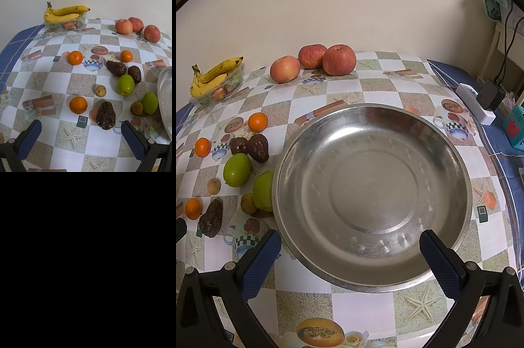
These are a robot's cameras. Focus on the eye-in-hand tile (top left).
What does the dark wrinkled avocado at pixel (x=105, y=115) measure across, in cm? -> Something like 3.5cm.
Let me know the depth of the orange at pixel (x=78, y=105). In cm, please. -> Depth: 17.3cm.
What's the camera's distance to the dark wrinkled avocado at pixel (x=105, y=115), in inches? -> Around 6.1in.
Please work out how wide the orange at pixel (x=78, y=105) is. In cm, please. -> Maybe 3.4cm.
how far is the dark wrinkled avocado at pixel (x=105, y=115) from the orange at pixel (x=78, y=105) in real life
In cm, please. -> That's roughly 5.2cm.
